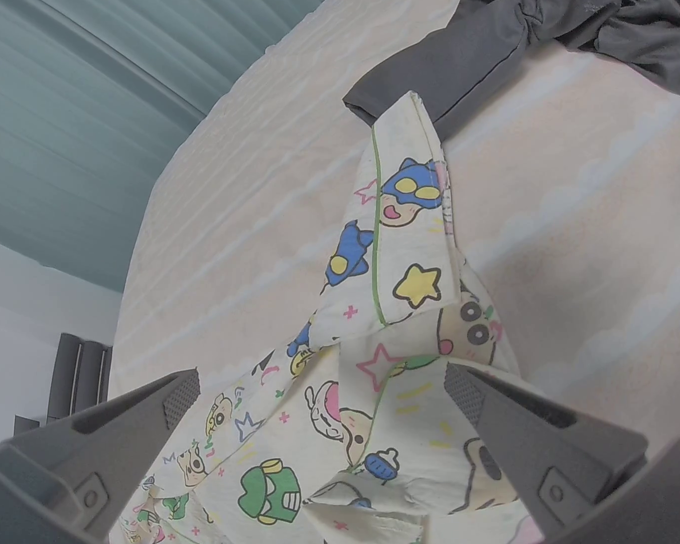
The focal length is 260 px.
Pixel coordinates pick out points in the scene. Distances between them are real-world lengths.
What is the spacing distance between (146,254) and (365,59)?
682 millimetres

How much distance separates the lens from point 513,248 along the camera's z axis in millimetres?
129

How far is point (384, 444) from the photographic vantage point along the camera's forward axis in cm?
11.5

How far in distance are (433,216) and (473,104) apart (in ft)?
0.311

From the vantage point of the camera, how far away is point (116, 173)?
3.368ft

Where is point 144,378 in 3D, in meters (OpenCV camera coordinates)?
(-0.321, 0.188, 0.347)

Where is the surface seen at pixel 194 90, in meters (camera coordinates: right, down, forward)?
(-0.654, -0.819, 0.886)

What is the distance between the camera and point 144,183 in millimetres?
1140

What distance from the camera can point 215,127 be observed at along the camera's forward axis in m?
0.614

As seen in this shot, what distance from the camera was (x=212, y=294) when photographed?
0.963 feet

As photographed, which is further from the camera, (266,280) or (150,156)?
(150,156)

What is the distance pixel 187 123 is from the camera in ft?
3.256

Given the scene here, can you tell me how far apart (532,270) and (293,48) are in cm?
71.7

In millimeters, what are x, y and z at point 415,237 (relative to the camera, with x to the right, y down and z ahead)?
(43, -19, 141)

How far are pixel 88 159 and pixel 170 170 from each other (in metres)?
0.698

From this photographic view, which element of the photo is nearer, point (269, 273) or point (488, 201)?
point (488, 201)

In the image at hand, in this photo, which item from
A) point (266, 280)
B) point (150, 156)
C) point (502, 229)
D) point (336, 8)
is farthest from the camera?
point (150, 156)

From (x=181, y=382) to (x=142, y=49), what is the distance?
1352 millimetres

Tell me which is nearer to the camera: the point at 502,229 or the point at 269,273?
the point at 502,229

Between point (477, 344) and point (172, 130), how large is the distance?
1.432 meters

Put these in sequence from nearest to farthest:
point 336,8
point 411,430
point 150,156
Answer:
point 411,430
point 336,8
point 150,156

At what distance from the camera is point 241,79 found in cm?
70.1

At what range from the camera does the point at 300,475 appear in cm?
15.0
